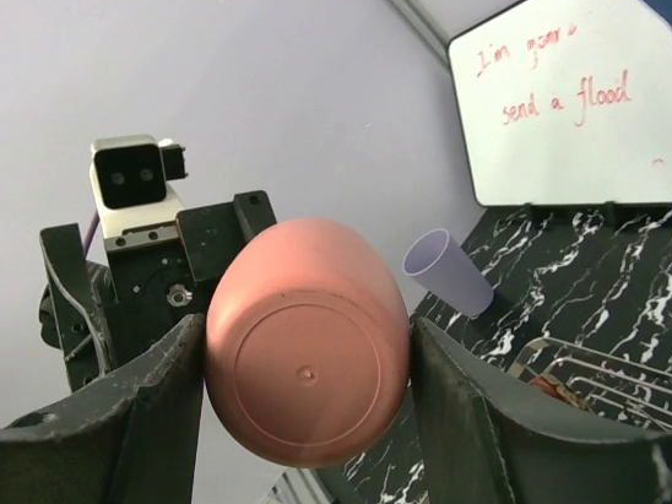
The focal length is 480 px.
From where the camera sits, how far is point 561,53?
0.649m

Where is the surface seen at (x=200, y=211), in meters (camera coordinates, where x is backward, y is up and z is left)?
(-0.309, 0.026, 0.088)

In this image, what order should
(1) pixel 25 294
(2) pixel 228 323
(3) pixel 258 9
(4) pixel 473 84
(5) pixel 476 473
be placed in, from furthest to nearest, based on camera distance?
(4) pixel 473 84 → (3) pixel 258 9 → (1) pixel 25 294 → (2) pixel 228 323 → (5) pixel 476 473

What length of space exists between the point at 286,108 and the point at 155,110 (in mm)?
203

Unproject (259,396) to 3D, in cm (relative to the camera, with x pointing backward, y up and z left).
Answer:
(-12.4, -3.8, 2.0)

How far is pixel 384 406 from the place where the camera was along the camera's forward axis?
0.126 m

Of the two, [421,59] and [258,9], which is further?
[421,59]

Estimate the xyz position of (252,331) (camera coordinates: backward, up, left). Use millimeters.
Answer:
(-121, -20, 21)

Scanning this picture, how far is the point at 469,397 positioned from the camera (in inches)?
3.64

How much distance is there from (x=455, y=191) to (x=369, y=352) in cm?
83.3

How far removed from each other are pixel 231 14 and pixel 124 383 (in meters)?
0.762

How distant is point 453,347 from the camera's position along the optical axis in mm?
115

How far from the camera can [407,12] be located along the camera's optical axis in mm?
826

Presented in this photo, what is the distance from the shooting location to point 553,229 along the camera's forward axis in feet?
2.409

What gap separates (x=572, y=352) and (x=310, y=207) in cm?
44.7

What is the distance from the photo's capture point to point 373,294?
0.124m

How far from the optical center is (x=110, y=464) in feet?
0.244

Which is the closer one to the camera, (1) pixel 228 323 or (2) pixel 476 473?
(2) pixel 476 473

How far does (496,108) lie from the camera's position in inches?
30.80

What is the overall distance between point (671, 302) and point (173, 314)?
510 millimetres

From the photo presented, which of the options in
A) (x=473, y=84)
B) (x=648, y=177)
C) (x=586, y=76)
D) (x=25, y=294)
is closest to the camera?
(x=648, y=177)

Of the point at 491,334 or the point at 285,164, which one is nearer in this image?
the point at 491,334

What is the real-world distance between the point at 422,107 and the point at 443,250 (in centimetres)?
32.4
